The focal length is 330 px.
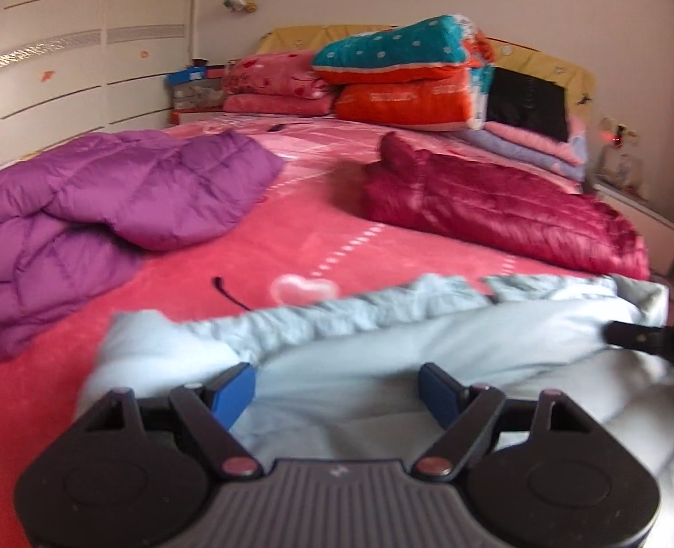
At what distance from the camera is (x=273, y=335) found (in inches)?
6.30

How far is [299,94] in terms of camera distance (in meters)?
1.314

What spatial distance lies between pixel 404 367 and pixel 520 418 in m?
0.070

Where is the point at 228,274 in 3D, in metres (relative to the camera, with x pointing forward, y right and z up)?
(0.305, -0.104, 0.001)

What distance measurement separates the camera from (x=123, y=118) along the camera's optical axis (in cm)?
181.4

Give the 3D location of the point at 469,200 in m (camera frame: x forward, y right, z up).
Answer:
(0.406, 0.175, 0.100)

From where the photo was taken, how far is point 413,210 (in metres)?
0.411

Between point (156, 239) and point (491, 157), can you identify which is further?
point (491, 157)

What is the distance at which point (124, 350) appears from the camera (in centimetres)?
11.6

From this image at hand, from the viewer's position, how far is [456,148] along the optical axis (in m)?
1.054

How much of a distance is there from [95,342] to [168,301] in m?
0.077

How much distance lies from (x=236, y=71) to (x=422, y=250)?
1630mm

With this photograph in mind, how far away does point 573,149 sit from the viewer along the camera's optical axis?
38.52 inches

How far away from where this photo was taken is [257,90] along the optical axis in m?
1.428

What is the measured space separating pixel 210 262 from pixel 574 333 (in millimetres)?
318

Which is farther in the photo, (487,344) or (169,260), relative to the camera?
(169,260)

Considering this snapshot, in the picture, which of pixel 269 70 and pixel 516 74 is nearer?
pixel 516 74

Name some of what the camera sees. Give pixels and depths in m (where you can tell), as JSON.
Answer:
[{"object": "white wardrobe", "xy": [75, 70]}, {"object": "pale blue puffy garment", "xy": [385, 336], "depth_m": 0.156}, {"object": "purple quilted coat", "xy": [97, 212], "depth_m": 0.217}]
